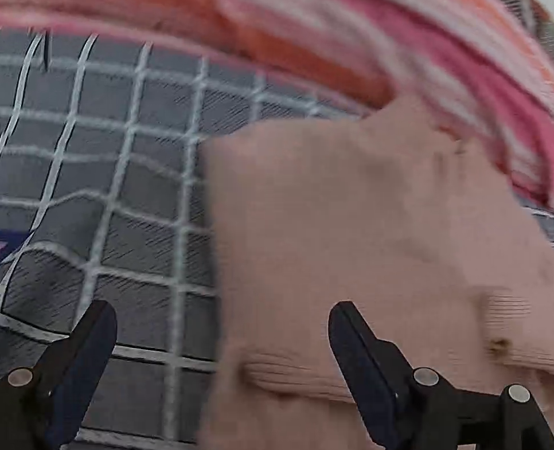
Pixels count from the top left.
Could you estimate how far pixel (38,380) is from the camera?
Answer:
about 0.06 m
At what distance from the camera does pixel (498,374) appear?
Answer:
about 0.18 m
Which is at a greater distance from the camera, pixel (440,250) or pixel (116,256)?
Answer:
pixel (440,250)
